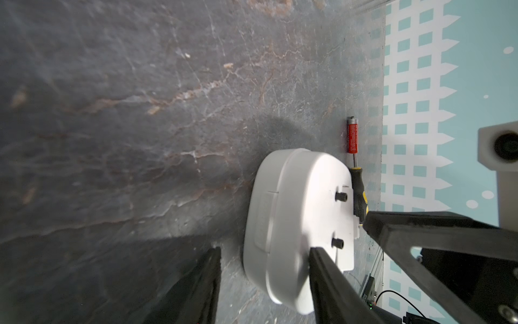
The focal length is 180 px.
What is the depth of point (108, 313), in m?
0.065
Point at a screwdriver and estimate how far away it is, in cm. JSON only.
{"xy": [360, 204], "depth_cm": 27.4}
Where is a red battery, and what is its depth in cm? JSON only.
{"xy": [353, 120], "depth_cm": 26.7}
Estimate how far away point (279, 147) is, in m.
0.142
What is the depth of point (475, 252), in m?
0.113
